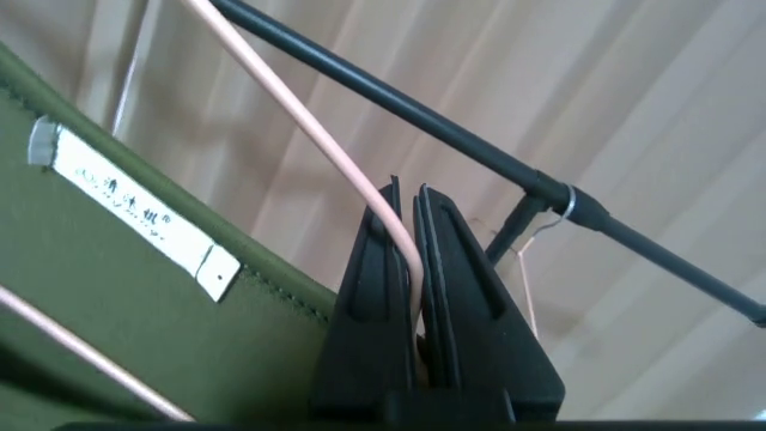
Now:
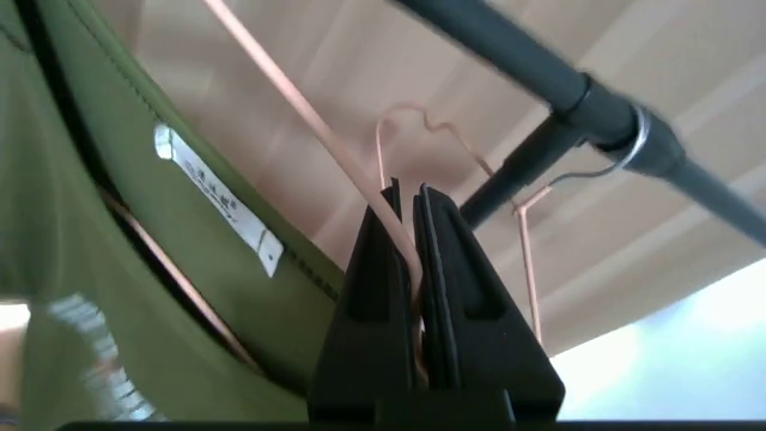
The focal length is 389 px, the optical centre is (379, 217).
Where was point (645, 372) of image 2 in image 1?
out of view
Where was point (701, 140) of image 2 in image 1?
[695, 246]
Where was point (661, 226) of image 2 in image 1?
[693, 334]
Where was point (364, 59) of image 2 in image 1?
[412, 183]
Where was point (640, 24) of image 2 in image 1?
[606, 157]
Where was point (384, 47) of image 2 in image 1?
[426, 175]
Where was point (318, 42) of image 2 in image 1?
[382, 172]
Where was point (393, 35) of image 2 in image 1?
[431, 167]
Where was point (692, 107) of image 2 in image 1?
[674, 217]
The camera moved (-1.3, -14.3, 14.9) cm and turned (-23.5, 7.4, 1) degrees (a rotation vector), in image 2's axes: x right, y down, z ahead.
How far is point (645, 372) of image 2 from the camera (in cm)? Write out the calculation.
Match in image 1: out of view, so can't triangulate
Depth ≈ 83.3 cm
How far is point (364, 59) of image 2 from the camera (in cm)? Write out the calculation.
Match in image 1: (412, 183)
Lens distortion: small
Corrected for the turn = (412, 183) rotated by (23.5, -7.4, -1) degrees = (360, 6)
Parallax in y = 6 - 59 = -53 px
Pixels from centre = 6 - 217 = -211 px
Depth = (focal length × move down - pixels from centre × move ahead) / parallax = (389 × (-14.3) - (-211) × 14.9) / (-53) = (-5562.7 - (-3143.9)) / (-53) = -2418.8 / (-53) = 45.6 cm
